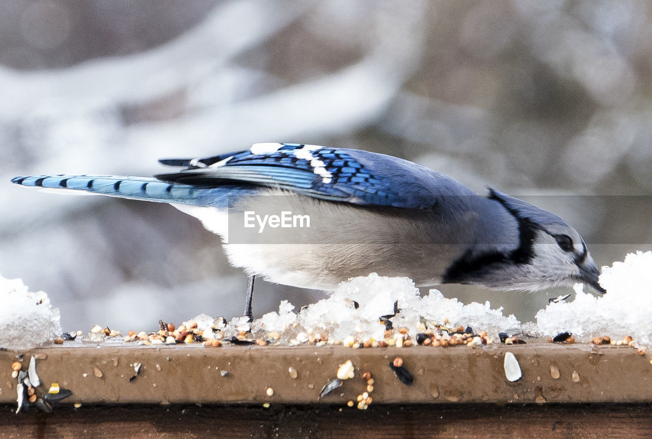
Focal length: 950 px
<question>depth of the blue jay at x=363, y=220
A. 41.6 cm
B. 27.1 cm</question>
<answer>A</answer>
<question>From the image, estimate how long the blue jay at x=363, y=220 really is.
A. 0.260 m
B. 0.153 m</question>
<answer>A</answer>
